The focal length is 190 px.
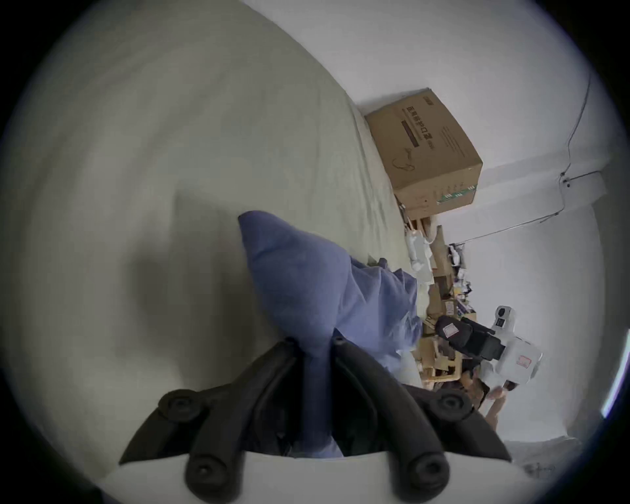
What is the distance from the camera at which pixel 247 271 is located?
0.429ft

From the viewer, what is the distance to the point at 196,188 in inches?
4.19

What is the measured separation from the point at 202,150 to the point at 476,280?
3.290 m

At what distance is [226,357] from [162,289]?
58 millimetres

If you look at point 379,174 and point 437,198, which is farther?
point 437,198

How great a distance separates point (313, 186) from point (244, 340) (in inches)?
7.43

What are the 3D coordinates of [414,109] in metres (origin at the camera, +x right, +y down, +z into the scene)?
(0.575, -0.833, 0.773)

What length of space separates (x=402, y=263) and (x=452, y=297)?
1.374 m

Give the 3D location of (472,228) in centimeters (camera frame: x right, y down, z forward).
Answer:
(241.8, -37.9, 218.8)

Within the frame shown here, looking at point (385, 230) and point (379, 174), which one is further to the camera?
point (379, 174)

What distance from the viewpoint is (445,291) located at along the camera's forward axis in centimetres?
148.5

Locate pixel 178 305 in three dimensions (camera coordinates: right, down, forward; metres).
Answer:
(-0.078, 0.031, 0.086)

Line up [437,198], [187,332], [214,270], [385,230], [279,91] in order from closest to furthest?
1. [187,332]
2. [214,270]
3. [279,91]
4. [385,230]
5. [437,198]

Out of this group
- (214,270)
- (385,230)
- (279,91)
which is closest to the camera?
(214,270)

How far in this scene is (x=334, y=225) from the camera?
246mm

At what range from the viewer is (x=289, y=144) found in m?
0.206

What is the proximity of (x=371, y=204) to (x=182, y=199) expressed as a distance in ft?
1.289

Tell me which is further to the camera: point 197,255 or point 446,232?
point 446,232

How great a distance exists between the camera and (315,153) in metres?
0.253

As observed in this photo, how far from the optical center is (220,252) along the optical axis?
116 millimetres

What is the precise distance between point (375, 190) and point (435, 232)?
1.304 meters

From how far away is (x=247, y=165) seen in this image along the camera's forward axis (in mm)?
147

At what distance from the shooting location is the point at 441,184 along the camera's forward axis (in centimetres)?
76.3
